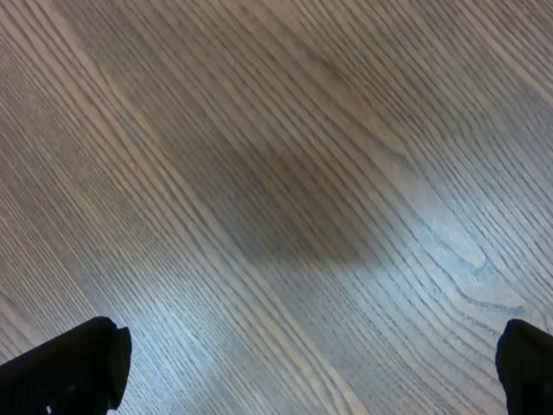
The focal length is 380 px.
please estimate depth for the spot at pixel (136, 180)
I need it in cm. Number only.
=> 26.5
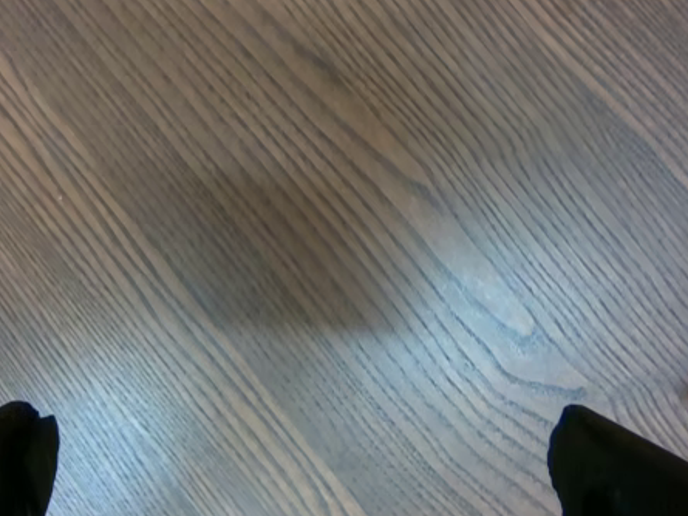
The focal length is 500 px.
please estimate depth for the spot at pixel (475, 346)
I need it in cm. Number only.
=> 24.9
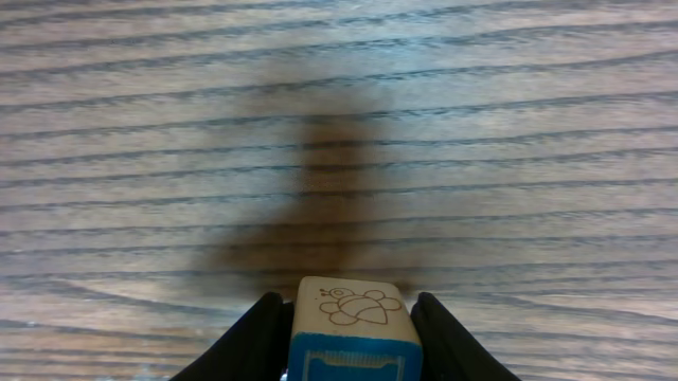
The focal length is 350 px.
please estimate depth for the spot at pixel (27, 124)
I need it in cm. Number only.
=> 9.5
